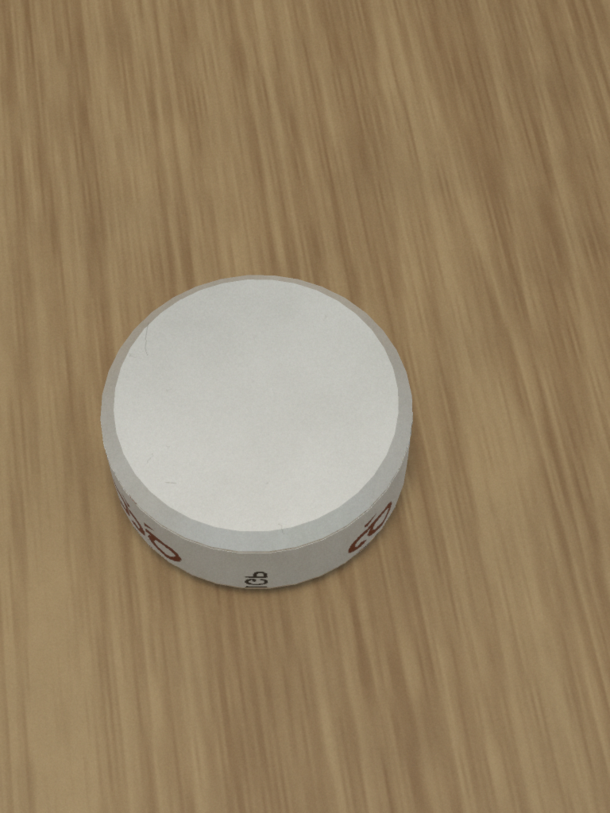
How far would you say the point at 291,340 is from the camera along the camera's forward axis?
42.2 cm

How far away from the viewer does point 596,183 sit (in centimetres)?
48.9

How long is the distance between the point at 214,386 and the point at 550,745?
0.431 feet

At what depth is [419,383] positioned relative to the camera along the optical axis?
456 mm

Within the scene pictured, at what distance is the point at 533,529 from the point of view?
43.4cm

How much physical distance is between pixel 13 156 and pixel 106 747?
0.647 ft

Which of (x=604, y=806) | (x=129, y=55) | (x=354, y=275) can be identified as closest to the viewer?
(x=604, y=806)

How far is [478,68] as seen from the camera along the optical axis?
0.511m

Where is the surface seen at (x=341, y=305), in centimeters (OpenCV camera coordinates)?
(1.0, -2.8, 42.8)

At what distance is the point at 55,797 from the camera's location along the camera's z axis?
400 mm

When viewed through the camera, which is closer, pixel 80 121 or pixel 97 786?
pixel 97 786

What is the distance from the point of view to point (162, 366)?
1.374ft

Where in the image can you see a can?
(257, 430)

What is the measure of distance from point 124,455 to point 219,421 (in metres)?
0.027

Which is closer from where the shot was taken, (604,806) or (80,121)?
(604,806)

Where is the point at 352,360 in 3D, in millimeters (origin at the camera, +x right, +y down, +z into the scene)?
(13, -13, 419)

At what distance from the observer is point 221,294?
429 millimetres

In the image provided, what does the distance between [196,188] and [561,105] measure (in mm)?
123
